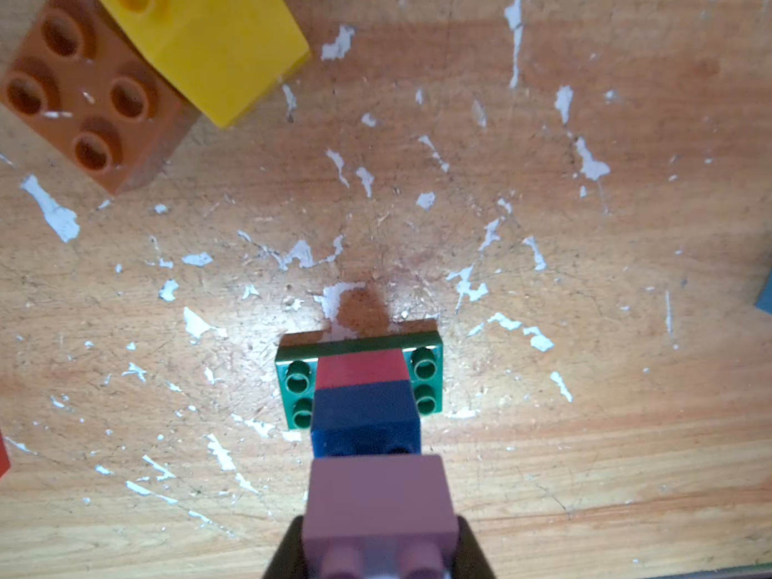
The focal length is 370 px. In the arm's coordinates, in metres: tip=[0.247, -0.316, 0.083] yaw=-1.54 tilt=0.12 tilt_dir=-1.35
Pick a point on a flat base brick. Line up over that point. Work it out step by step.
Flat base brick: at (424, 374)
Spot straight below the gripper: (374, 533)
Offset right in the image ≈ 0.025 m
Offset up in the image ≈ 0.009 m
Image right, in the arm's axes = (cos(yaw), sin(yaw)) = (cos(-1.54), sin(-1.54)) = (0.031, -1.000)
Image up, in the arm's axes = (-sin(yaw), cos(yaw)) = (1.000, 0.031)
Move = offset right × image right + offset up × image up = 0.025 × (0.031, -1.000) + 0.009 × (1.000, 0.031) = (0.010, -0.025) m
New position = tip + move = (0.247, -0.316) + (0.010, -0.025) = (0.257, -0.341) m
Distance to move = √(0.010² + (-0.025)²) = 0.027 m
Lined up before the move (within 0.02 m)? 0.027 ≥ 0.02, so no
